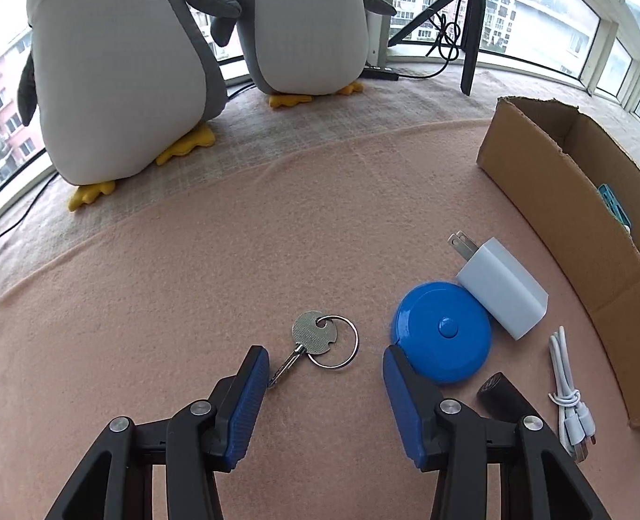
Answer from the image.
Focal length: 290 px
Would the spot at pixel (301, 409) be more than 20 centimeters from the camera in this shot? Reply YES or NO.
NO
